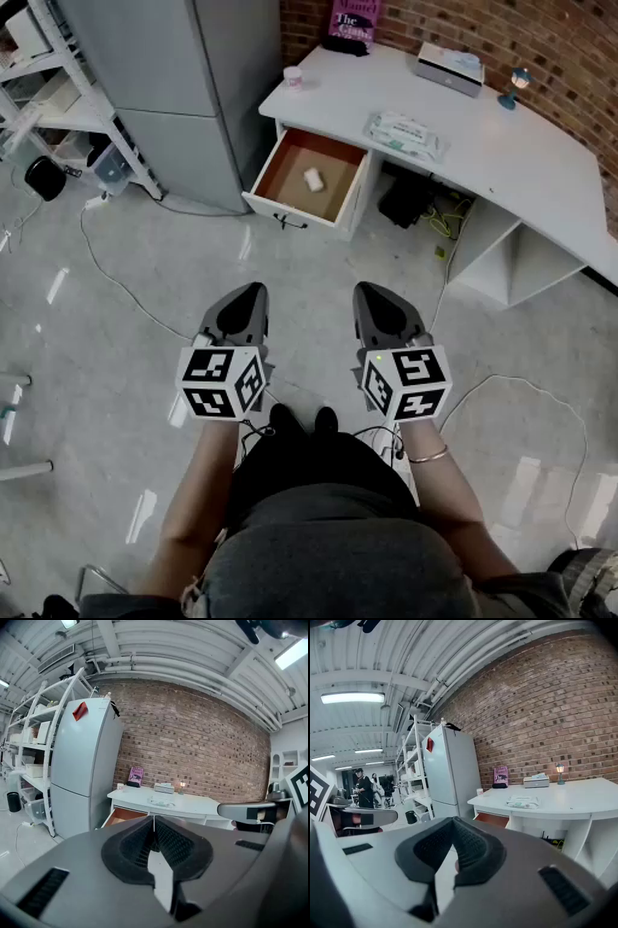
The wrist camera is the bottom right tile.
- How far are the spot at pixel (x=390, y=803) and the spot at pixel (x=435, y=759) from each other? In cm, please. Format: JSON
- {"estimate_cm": 379.5}
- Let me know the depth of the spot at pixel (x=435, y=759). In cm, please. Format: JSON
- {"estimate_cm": 97.6}
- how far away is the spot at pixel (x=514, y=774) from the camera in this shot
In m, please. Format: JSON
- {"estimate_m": 1.028}
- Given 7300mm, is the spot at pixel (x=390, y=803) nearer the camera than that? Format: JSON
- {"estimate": true}
